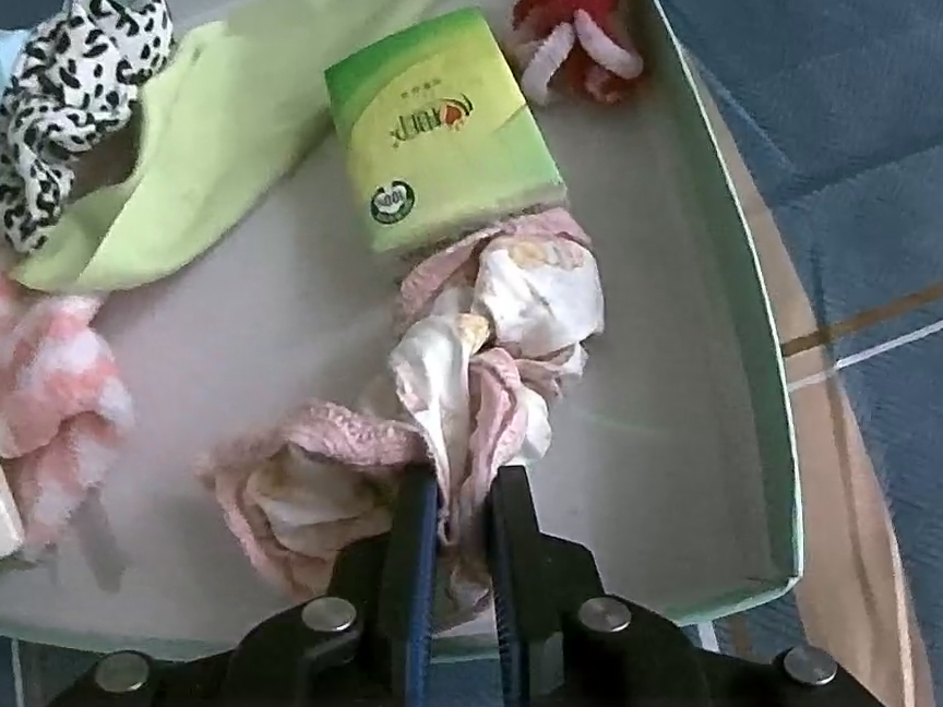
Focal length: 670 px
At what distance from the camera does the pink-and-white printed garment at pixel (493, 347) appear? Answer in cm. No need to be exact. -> Its depth is about 13 cm.
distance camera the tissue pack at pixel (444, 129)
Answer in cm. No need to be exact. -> The depth is 15 cm.
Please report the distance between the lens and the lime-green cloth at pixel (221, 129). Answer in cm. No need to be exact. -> It's roughly 20 cm from the lens.
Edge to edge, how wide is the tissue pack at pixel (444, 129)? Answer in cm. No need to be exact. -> Around 5 cm, I'd say.
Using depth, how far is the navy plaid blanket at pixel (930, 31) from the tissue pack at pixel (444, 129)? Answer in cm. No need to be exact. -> 15 cm or so.
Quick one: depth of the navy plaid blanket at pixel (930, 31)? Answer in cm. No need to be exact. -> Around 15 cm.
